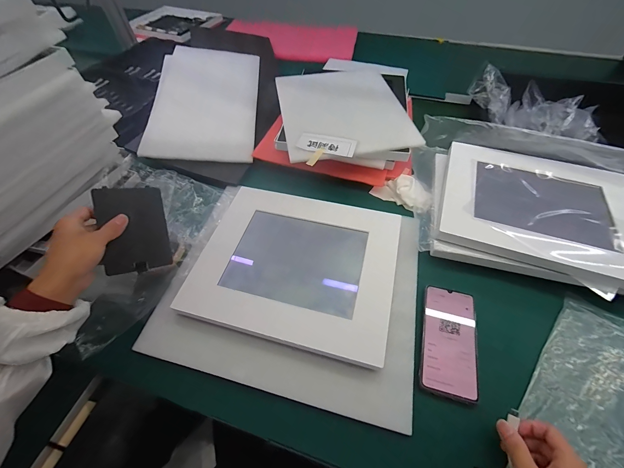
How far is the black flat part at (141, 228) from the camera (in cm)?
40.1
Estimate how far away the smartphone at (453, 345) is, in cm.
38.8
